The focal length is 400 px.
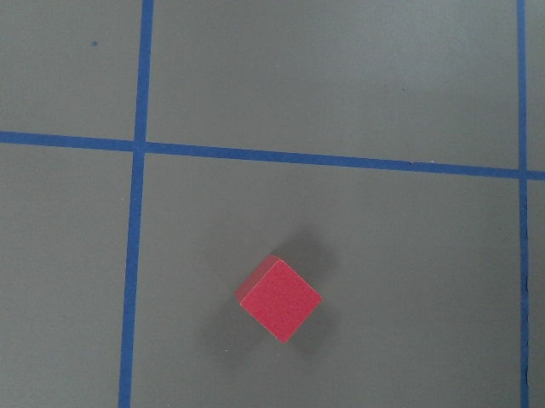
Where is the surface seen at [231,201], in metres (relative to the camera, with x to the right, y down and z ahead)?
(-0.039, -0.004, 0.369)

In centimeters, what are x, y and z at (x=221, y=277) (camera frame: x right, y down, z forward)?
(-4.7, 6.6, 36.4)

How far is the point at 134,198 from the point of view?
353 mm

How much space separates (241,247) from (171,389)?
13.9 cm

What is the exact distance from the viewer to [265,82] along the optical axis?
1.249 ft

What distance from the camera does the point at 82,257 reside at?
342 mm

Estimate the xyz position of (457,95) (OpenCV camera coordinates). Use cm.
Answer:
(19.7, -11.7, 42.0)

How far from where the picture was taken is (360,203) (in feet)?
1.29

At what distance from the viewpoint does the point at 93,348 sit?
34.0cm

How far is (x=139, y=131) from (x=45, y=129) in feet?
0.26

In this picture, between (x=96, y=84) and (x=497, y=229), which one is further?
(x=497, y=229)

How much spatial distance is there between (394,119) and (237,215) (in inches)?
7.45

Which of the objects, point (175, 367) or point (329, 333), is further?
point (329, 333)

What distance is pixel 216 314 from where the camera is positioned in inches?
14.21

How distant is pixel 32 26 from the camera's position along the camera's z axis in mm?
343

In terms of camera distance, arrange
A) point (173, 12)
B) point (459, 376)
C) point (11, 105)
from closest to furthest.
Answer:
point (11, 105)
point (173, 12)
point (459, 376)

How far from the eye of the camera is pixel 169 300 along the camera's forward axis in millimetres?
354

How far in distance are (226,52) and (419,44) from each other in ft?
0.67

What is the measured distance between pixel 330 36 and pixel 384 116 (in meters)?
0.10

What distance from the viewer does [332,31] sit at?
1.302ft

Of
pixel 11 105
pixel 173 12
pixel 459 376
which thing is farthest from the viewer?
pixel 459 376

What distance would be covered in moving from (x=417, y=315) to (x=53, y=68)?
0.41m

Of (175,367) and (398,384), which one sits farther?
(398,384)
